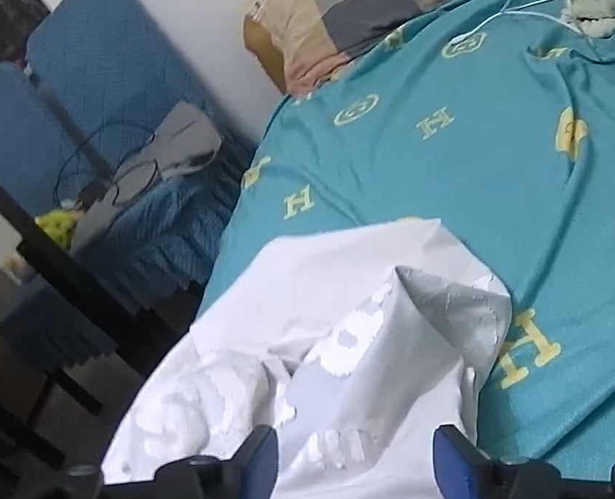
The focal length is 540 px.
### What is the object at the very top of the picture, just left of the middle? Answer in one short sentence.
It is a pillow with a patchwork of beige, grey and orange-brown.

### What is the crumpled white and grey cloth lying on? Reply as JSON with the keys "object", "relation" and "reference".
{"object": "crumpled white and grey cloth", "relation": "on", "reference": "bed"}

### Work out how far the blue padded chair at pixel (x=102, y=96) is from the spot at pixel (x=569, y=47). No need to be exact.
approx. 119 centimeters

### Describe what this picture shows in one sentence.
A gripper is held over a crumpled white and grey patterned cloth on a bed with a teal sheet, with blue-covered seating off to the left.

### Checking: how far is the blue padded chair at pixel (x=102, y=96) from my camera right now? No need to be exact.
approx. 137 centimeters

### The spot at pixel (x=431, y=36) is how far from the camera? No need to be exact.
approx. 81 centimeters

